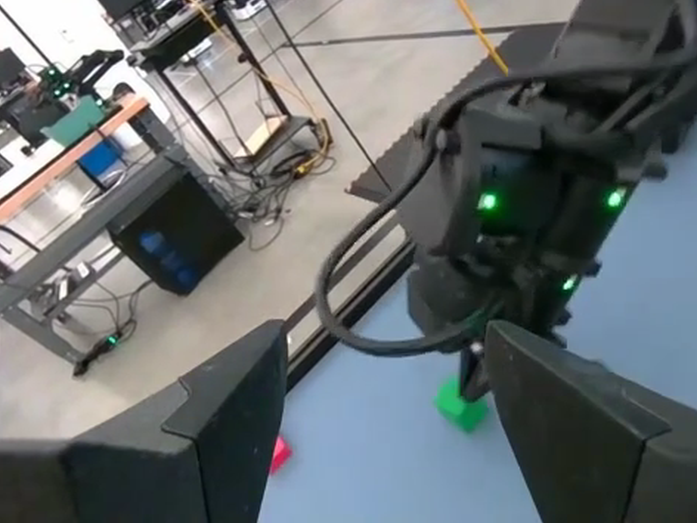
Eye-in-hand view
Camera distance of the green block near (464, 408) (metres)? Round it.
0.4 m
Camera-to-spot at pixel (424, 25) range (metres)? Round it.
3.6 m
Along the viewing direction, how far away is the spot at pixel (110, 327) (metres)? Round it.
2.7 m
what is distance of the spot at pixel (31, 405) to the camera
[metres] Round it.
2.5 m
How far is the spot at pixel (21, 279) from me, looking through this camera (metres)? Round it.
2.4 m
